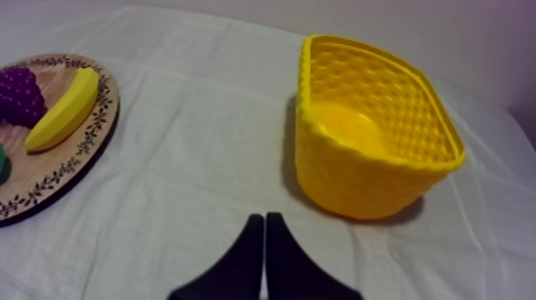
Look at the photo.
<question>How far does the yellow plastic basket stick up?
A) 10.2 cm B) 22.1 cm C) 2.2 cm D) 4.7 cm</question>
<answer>A</answer>
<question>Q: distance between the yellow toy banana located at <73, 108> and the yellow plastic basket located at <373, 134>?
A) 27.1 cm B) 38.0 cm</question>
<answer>B</answer>
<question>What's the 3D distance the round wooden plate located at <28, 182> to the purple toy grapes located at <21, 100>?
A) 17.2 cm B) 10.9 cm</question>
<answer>B</answer>
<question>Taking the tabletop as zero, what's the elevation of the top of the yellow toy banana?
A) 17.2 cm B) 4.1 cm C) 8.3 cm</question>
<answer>B</answer>
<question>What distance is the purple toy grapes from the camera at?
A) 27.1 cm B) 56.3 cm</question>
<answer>A</answer>
